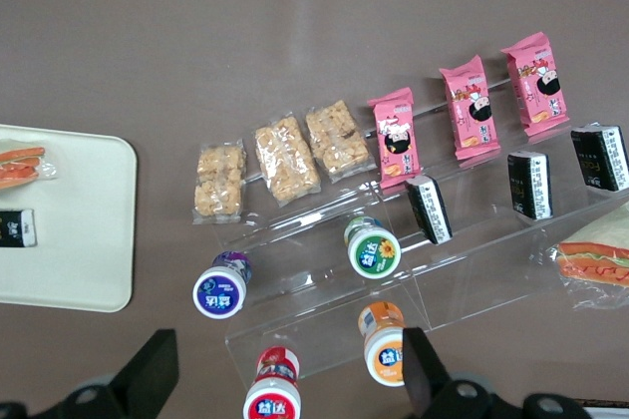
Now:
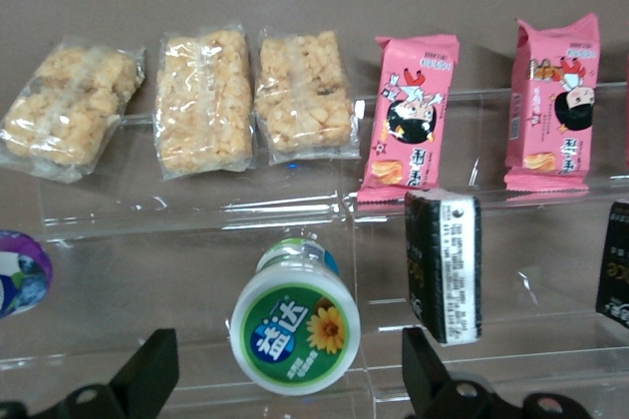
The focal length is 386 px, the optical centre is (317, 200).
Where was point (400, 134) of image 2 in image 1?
[393, 150]
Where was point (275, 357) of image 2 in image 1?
[370, 265]
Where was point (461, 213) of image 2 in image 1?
[428, 188]
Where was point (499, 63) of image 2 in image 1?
[439, 83]
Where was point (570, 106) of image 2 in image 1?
[477, 109]
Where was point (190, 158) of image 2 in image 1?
[291, 192]
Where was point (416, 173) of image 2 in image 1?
[407, 166]
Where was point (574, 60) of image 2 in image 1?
[473, 85]
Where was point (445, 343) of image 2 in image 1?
[437, 244]
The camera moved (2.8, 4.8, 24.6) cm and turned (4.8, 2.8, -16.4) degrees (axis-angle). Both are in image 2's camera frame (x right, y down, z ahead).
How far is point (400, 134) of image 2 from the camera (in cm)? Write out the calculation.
Same point in image 1: (393, 150)
Lens distortion: small
Corrected for the turn = (393, 150) rotated by (-4.8, -2.8, 16.4) degrees = (380, 203)
Disparity in y = 203 - 134 = 69 px
Pixels from centre = 203 - 200 = 3 px
Depth = (focal length · move down - pixels from centre · move ahead) / disparity = (386 · 4.8 - 3 · 24.6) / 69 = (1852.8 - 73.8) / 69 = 1779 / 69 = 25.8 cm
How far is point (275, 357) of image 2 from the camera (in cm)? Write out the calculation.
Same point in image 1: (370, 265)
Lens distortion: small
Corrected for the turn = (370, 265) rotated by (-4.8, -2.8, 16.4) degrees = (327, 308)
Disparity in x = 327 - 275 = 52 px
Pixels from centre = 327 - 317 = 10 px
Depth = (focal length · move right - pixels from centre · move ahead) / disparity = (386 · 2.8 - 10 · 24.6) / 52 = (1080.8 - 246) / 52 = 834.8 / 52 = 16.1 cm
